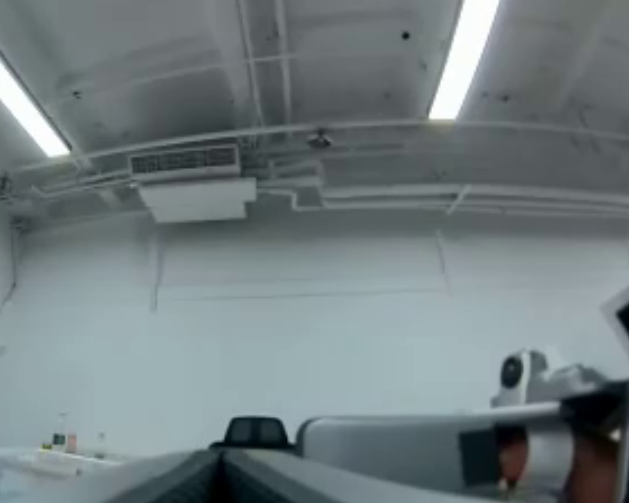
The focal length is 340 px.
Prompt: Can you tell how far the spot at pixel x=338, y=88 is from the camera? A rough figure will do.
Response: 2.8m.

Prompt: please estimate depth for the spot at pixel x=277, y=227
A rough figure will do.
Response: 3.2m.

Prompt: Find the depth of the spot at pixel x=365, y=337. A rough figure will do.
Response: 2.8m.

